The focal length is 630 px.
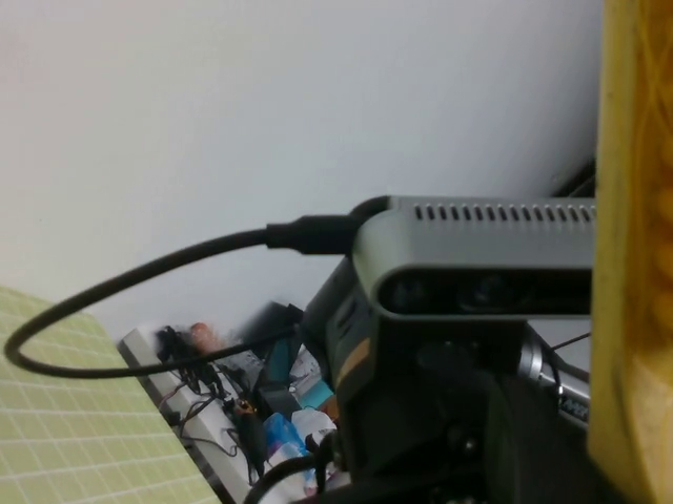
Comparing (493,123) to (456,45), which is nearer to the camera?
(456,45)

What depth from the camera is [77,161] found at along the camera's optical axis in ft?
2.377

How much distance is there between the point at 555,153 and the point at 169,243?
1.050 m

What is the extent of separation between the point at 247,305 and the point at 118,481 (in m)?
0.506

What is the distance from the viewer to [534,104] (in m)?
1.328

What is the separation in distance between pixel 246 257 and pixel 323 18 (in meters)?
0.424

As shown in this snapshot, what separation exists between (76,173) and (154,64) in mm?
157

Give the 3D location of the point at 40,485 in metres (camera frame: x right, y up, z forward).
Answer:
(-0.270, -0.208, 0.592)

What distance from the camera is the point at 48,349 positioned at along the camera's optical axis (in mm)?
780

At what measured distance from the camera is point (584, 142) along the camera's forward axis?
1.636 m

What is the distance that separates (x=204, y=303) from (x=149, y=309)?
10.7 cm

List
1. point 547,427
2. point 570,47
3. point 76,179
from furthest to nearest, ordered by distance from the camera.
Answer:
1. point 570,47
2. point 76,179
3. point 547,427

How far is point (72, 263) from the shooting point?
2.736 feet

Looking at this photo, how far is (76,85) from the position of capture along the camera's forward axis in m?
0.657

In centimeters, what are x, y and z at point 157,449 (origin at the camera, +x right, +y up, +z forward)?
(-22.7, -24.6, 83.0)

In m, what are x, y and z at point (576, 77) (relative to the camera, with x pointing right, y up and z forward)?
(0.519, 0.391, 1.359)

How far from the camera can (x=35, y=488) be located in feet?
1.913

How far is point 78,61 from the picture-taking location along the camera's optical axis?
63.9 cm

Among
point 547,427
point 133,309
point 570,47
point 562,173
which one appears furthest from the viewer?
point 562,173

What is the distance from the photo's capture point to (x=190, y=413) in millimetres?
985

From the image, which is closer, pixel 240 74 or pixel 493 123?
pixel 240 74

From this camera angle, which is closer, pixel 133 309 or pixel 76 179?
pixel 76 179

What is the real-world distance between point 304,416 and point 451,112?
2.020 feet
